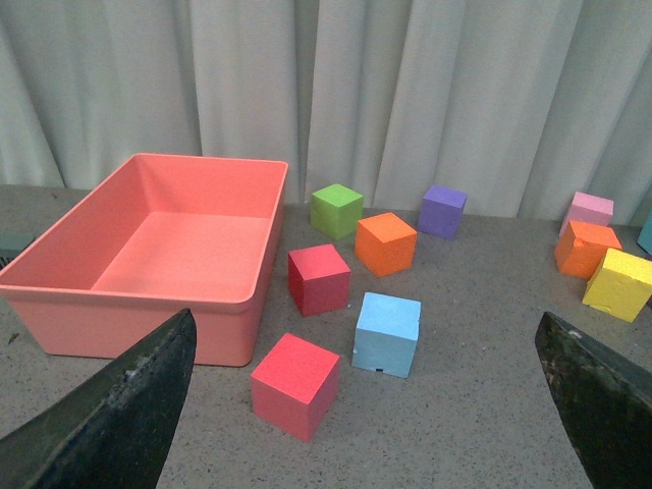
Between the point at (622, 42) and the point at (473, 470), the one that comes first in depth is the point at (473, 470).
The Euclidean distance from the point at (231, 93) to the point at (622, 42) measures 58.4 centimetres.
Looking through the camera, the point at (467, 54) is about 61.6 centimetres away.
